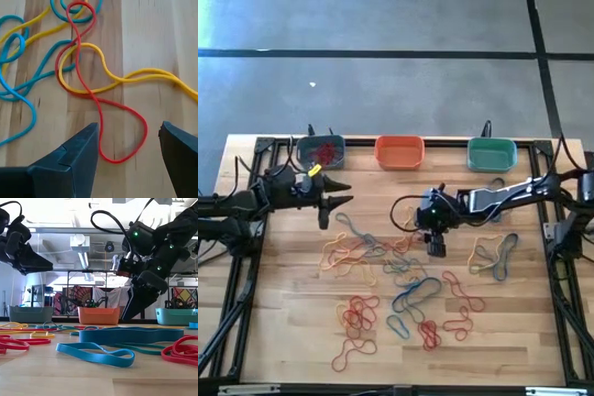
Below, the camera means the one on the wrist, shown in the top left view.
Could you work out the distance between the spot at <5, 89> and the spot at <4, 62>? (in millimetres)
22mm
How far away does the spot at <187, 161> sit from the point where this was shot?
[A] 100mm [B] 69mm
B
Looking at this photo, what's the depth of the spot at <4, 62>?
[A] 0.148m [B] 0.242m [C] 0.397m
A
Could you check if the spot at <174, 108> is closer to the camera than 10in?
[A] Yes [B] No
A
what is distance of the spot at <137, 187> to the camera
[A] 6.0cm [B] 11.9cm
B
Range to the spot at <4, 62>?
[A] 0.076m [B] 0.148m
B
